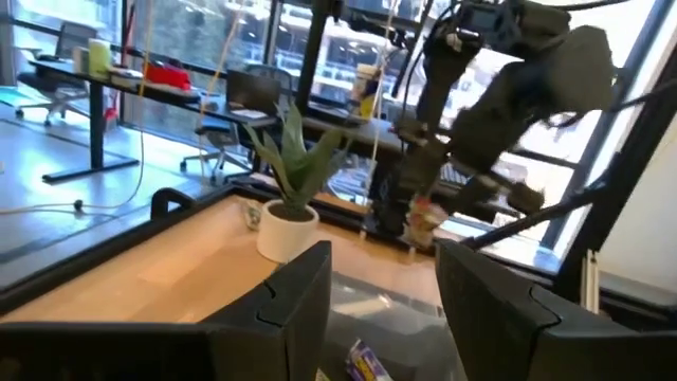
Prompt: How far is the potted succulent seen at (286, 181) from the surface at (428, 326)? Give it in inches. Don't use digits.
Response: twelve inches

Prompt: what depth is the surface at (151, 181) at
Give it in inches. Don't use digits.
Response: one hundred nine inches

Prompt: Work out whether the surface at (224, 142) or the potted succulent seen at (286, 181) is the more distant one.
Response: the surface at (224, 142)

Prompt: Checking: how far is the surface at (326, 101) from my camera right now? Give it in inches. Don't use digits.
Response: fifty-three inches

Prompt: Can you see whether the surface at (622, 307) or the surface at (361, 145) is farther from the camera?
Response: the surface at (361, 145)

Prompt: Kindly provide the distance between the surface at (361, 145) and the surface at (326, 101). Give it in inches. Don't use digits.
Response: fourteen inches

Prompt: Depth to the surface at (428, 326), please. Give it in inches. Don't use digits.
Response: fifteen inches

